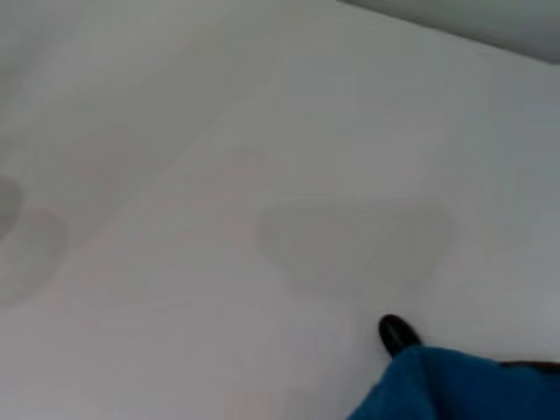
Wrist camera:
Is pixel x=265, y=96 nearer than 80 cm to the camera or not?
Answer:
Yes.
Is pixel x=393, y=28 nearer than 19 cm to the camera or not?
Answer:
No.
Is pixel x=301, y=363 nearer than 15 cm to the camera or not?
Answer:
No.
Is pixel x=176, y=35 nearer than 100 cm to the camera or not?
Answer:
Yes.
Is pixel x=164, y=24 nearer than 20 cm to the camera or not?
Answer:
No.
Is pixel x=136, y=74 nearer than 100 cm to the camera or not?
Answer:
Yes.
